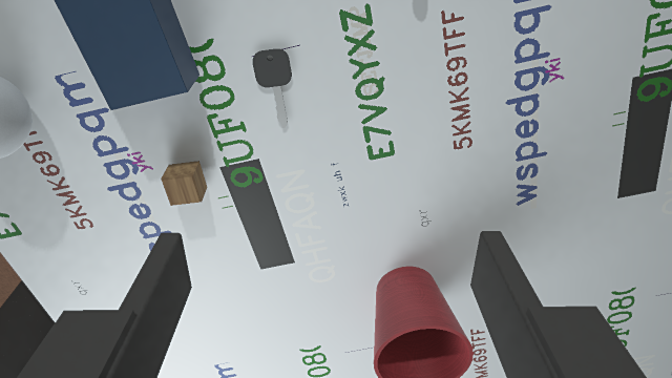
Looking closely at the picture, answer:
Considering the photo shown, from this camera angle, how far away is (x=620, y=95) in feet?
1.089

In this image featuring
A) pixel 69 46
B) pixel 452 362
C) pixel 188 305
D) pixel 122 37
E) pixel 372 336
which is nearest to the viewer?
pixel 122 37

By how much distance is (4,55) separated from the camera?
0.298 meters

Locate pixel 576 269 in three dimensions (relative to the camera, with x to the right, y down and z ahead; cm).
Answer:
(21.9, 7.3, 41.9)

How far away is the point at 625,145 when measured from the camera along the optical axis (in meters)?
0.354

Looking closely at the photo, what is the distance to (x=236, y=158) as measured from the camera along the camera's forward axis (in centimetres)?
34.4

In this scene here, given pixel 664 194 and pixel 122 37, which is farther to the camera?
pixel 664 194

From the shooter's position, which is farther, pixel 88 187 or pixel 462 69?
pixel 88 187

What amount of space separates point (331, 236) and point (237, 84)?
0.147m

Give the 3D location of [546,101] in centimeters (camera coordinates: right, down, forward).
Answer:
(15.2, -6.3, 33.2)

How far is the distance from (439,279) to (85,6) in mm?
338

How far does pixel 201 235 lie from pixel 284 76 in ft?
0.506

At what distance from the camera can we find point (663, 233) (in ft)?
1.316

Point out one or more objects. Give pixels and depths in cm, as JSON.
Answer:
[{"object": "cube", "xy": [184, 183], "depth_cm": 32.7}, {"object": "key", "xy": [273, 76], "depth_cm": 31.0}, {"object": "cup", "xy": [413, 310], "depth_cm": 35.2}]

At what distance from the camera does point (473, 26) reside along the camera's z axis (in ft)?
0.992

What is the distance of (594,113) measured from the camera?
0.339 m

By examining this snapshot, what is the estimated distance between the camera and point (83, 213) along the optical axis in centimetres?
36.4

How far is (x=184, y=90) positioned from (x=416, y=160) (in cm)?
17.4
